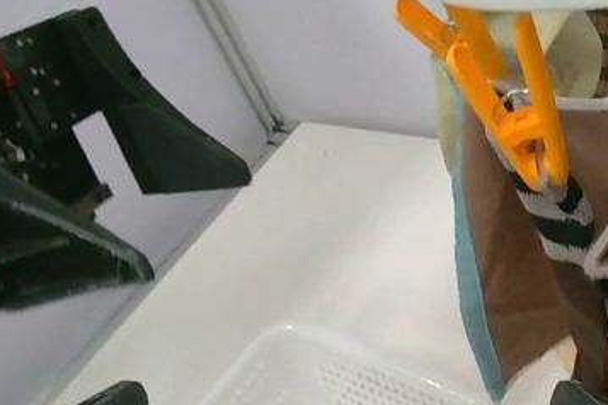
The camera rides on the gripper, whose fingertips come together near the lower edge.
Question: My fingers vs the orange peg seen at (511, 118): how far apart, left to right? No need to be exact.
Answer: 6 cm to the right, roughly.

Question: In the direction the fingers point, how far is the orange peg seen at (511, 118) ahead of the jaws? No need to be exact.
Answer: Looks like 13 cm.

